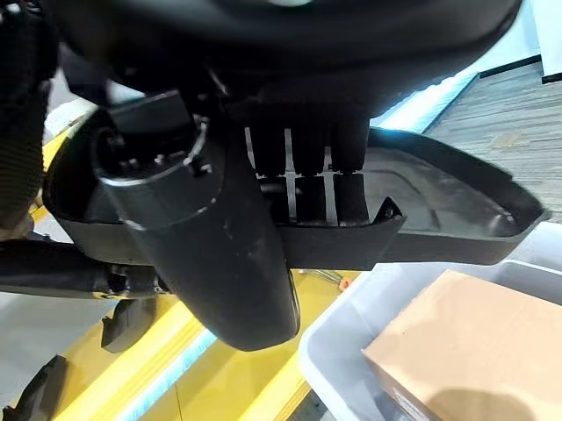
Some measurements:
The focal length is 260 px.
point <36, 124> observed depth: 0.101 metres
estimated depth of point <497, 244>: 0.110 metres
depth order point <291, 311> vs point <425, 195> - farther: point <425, 195>
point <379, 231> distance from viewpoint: 0.089 metres
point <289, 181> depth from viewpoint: 0.100 metres
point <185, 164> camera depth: 0.052 metres
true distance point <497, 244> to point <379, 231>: 0.061 metres
